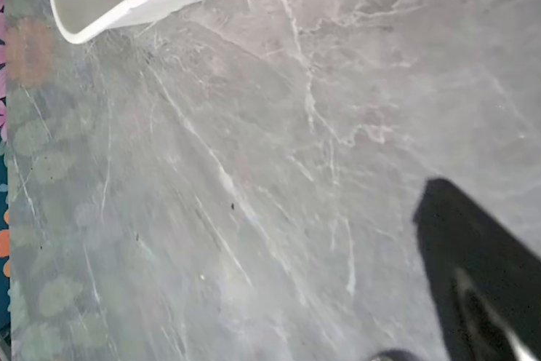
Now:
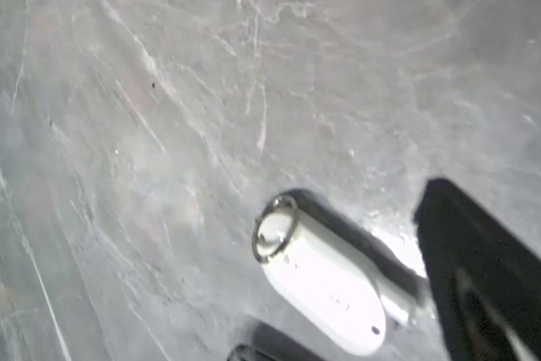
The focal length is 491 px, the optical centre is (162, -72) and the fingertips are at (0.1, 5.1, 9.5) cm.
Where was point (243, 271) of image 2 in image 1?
out of view
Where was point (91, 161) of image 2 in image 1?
[179, 284]
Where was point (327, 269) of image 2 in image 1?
out of view
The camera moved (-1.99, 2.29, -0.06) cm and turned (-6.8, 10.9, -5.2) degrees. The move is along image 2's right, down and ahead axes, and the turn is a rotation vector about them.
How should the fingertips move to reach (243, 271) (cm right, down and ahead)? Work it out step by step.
Match in image 1: out of view, so can't triangulate
Estimated depth ≈ 22.2 cm
Right of the camera ≈ 3.6 cm
Down from the camera ≈ 14.5 cm
From the fingertips = (right, down, depth) - fingertips = (3.6, 14.5, 22.2) - (0.1, 5.1, 9.5) = (3.5, 9.4, 12.7) cm
Between the fingers? no
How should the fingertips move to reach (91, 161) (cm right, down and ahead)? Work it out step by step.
Match in image 1: (179, 284)
Lens distortion: small, but non-square pixels can throw off triangulation
Estimated depth ≈ 31.1 cm
Right of the camera ≈ -4.5 cm
Down from the camera ≈ 13.8 cm
From the fingertips = (right, down, depth) - fingertips = (-4.5, 13.8, 31.1) - (0.1, 5.1, 9.5) = (-4.6, 8.7, 21.6) cm
Between the fingers? no
